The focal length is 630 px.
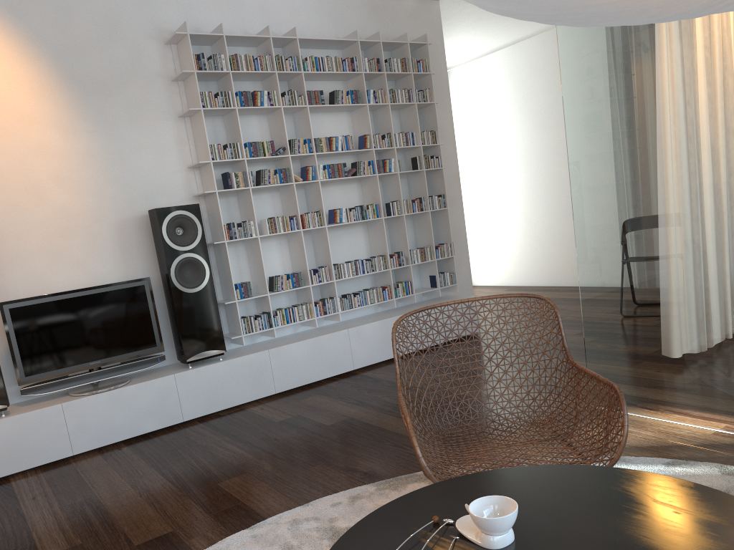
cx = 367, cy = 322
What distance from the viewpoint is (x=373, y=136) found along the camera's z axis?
15.7 feet

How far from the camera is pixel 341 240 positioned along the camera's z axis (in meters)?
4.92

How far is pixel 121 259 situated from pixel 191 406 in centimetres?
103

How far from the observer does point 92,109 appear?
12.7ft

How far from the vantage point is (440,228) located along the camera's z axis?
5.34 meters

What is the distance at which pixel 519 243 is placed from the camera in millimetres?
7650

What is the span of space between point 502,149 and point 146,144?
15.5ft

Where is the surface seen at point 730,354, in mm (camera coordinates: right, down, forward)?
(1476, 131, 2577)

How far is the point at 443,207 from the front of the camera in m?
5.20

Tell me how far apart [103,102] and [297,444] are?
2.43 meters

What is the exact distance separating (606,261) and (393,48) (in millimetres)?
2924

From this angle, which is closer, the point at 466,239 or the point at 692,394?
the point at 692,394

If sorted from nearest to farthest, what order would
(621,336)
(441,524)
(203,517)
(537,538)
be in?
1. (537,538)
2. (441,524)
3. (203,517)
4. (621,336)

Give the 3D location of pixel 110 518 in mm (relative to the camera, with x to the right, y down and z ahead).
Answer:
(-1096, 835, 2704)

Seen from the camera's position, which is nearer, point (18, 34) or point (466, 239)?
point (18, 34)

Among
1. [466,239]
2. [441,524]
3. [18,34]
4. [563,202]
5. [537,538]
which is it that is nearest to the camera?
[537,538]

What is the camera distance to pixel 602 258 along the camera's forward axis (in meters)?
2.97

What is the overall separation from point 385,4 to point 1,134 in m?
3.02

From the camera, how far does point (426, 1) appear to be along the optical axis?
5.26 metres

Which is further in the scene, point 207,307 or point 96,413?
point 207,307

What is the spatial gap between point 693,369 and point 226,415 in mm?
2647

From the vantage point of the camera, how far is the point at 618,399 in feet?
6.72

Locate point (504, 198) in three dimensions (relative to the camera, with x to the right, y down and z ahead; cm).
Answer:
(167, -151, 768)
